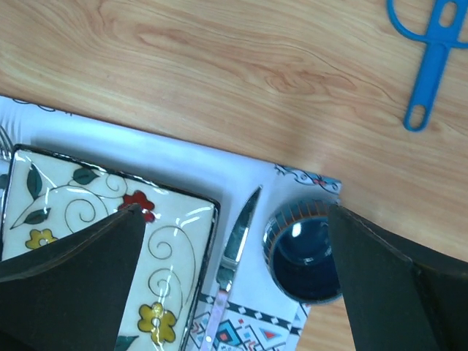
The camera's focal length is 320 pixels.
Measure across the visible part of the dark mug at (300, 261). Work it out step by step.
Actual span ≈ 8.5 cm
Edge pixels: (293, 202), (306, 302)
Span in the image = √((306 − 293)² + (302 − 202)²) = 101 px
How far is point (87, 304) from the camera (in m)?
0.094
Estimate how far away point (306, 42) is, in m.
0.278
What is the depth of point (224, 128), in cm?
30.0
